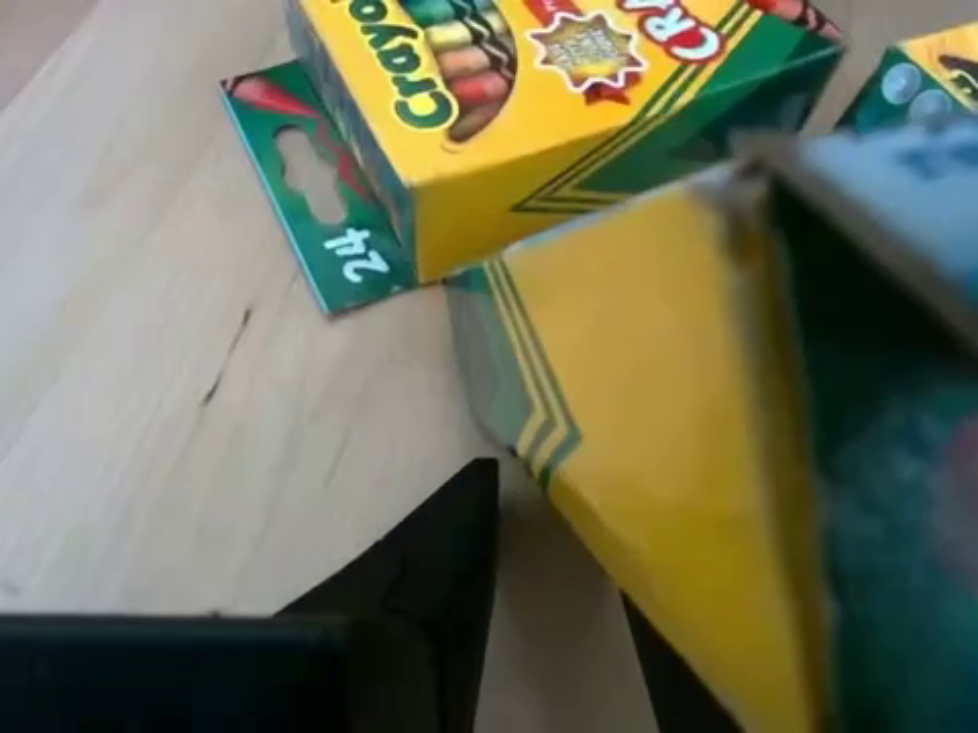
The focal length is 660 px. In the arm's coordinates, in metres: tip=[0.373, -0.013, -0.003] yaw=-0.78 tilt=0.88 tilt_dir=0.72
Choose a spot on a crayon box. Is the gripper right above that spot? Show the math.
Crayon box: at (514, 110)
Going straight down, the gripper lands at: (548, 495)
Offset right in the image ≈ -0.008 m
Offset up in the image ≈ 0.059 m
Image right, in the arm's axes = (cos(yaw), sin(yaw)) = (cos(-0.78), sin(-0.78)) = (0.711, -0.703)
Image up, in the arm's axes = (-sin(yaw), cos(yaw)) = (0.703, 0.711)
Move = offset right · image right + offset up · image up = -0.008 · (0.711, -0.703) + 0.059 · (0.703, 0.711) = (0.036, 0.048) m
New position = tip + move = (0.373, -0.013) + (0.036, 0.048) = (0.409, 0.035) m
Distance to move = √(0.036² + 0.048²) = 0.060 m
Lined up (within 0.02 m)? 0.060 ≥ 0.02, so no
